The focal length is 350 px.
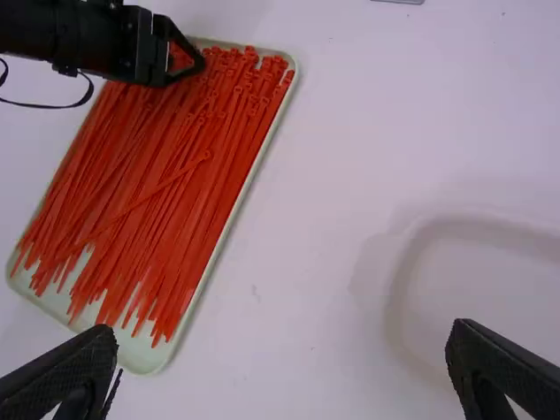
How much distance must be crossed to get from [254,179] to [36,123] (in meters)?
0.363

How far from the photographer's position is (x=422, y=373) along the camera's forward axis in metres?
0.273

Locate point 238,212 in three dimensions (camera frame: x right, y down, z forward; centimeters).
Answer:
(-4.3, 0.3, 36.3)

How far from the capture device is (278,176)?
1.190 feet

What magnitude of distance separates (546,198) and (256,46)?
1.092 feet

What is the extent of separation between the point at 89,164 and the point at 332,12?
0.349 meters

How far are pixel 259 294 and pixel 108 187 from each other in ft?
0.771

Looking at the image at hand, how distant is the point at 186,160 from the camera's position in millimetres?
393

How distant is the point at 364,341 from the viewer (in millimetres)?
292

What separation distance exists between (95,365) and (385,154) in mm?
306

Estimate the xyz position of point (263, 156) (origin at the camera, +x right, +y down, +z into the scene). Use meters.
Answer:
(-0.018, -0.057, 0.369)

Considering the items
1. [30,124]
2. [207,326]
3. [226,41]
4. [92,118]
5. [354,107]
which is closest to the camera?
[207,326]

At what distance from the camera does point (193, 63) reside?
1.282ft

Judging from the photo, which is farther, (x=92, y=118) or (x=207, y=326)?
(x=92, y=118)

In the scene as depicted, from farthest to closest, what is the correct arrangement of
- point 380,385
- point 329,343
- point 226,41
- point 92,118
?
point 92,118
point 226,41
point 329,343
point 380,385

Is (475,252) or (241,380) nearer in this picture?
(475,252)

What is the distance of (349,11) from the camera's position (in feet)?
1.308

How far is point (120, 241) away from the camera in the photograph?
388mm

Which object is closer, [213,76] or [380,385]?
[380,385]

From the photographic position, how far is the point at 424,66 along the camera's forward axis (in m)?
0.351

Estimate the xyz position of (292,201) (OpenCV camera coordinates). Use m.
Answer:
(0.012, -0.009, 0.350)

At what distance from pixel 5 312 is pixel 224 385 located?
301mm

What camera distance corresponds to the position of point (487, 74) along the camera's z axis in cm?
33.0
